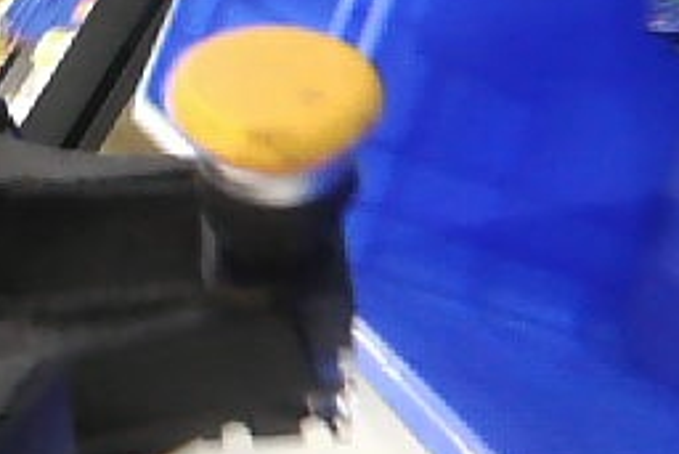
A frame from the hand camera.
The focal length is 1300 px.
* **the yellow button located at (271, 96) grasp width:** 4 cm
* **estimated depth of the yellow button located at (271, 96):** 23 cm
